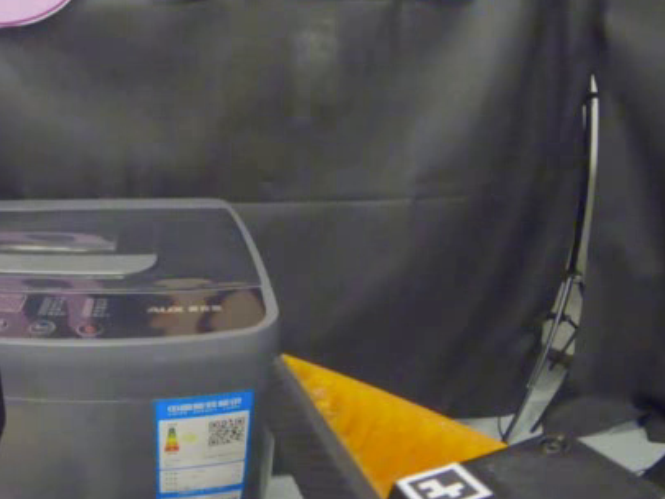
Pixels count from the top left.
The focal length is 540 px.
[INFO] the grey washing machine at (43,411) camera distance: 26 cm.
